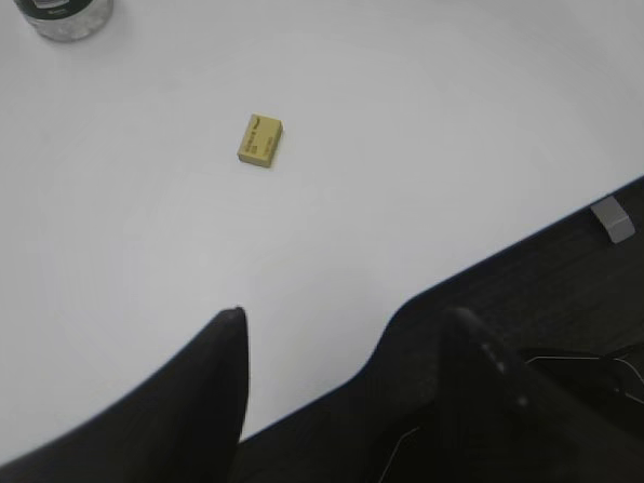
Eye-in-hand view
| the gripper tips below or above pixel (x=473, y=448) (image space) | Above. |
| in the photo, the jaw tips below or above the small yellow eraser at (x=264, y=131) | Below. |
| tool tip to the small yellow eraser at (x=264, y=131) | 0.251 m. |
